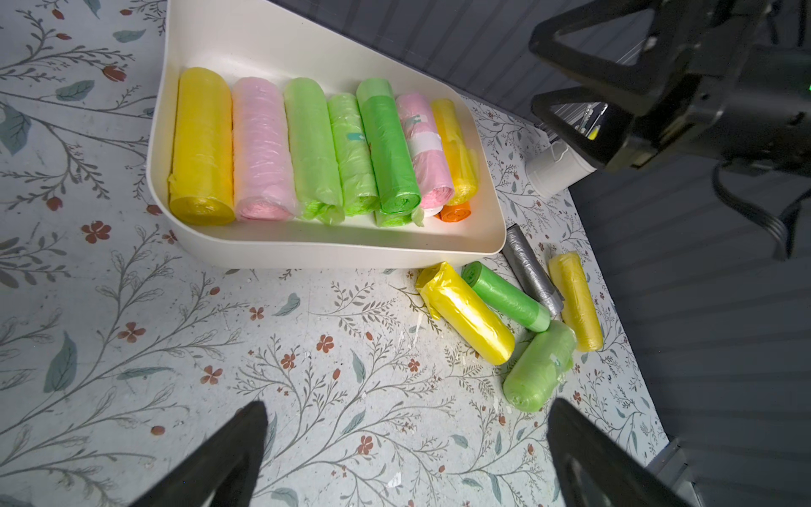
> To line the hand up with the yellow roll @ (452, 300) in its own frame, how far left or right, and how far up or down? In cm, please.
right: 5.5 / down: 10.6
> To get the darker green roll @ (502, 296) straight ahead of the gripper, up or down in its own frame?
down
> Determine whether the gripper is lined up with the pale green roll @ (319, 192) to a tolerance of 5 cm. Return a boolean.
false
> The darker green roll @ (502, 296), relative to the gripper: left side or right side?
right
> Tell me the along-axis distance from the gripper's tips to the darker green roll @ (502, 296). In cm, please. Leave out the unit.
26.2
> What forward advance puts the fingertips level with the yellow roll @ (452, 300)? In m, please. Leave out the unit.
0.209
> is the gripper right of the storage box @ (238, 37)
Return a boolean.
true
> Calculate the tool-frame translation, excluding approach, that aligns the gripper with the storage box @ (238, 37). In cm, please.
left: 18.1 / up: 14.4
